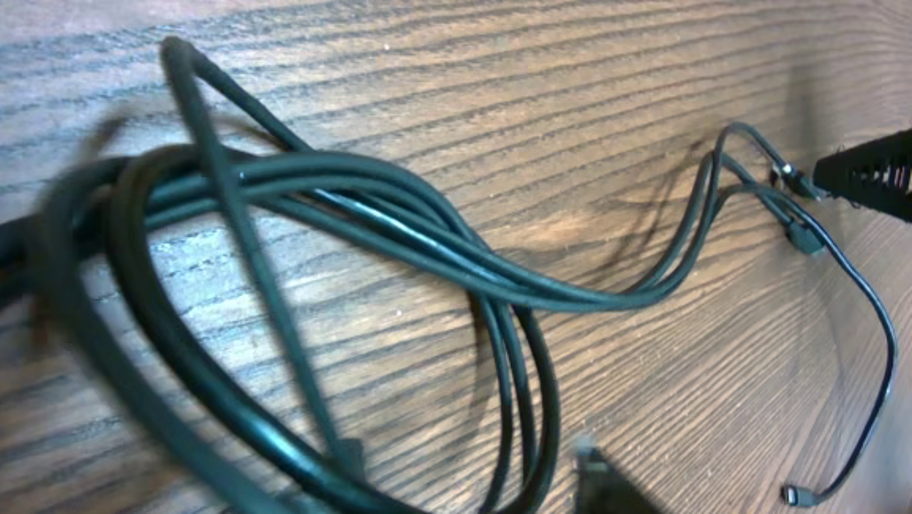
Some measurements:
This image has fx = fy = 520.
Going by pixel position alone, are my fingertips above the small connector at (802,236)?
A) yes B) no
B
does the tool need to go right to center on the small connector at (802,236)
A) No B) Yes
B
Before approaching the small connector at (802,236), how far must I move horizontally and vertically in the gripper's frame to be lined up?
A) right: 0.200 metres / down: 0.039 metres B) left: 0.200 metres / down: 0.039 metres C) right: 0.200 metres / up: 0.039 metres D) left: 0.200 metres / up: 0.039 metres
A
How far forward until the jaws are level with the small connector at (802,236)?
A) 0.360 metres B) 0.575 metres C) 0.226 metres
C
